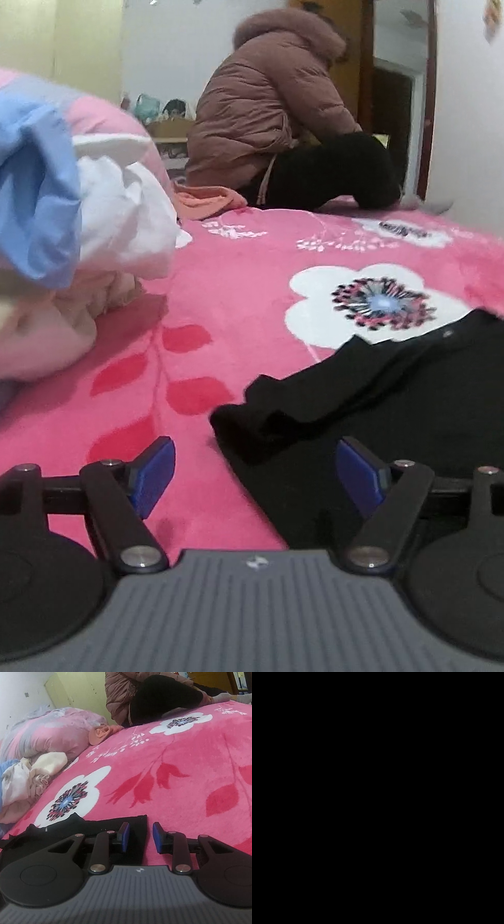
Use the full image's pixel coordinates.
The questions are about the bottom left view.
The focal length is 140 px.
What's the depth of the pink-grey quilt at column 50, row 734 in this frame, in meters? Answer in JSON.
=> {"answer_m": 0.576}
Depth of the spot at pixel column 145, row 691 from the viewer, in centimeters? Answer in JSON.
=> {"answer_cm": 49.8}
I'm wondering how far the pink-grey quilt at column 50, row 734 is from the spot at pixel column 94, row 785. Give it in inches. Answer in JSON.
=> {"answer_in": 18.4}
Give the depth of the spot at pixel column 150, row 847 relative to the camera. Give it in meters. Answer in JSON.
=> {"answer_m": 0.135}
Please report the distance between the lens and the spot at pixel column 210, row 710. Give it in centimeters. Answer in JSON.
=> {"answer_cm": 41.3}
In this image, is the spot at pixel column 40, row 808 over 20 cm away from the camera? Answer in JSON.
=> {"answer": true}
